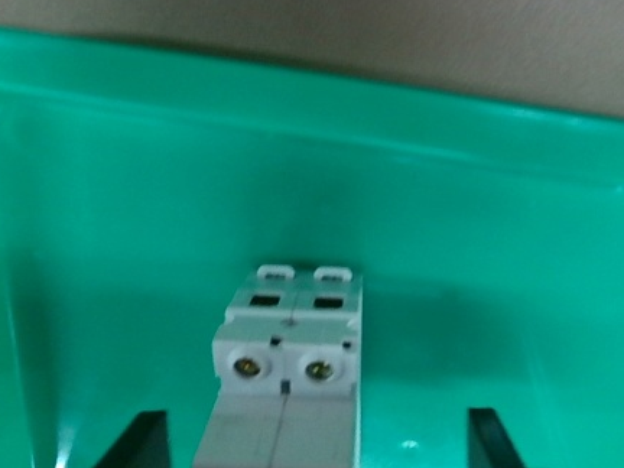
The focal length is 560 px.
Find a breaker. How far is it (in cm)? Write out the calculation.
Location: (279, 452)
Endpoints: (212, 413), (359, 419)
Size in the image = √((359 - 212)² + (419 - 413)²) = 147 px
Physical size ≈ 3.6 cm
Depth = focal length · physical size / size in the image = 560 · 3.6 / 147 = 13.7 cm
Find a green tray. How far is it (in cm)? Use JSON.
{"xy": [590, 276], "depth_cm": 17.0}
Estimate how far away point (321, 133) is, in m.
0.132
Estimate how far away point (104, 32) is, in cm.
15.0
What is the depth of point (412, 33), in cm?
14.6
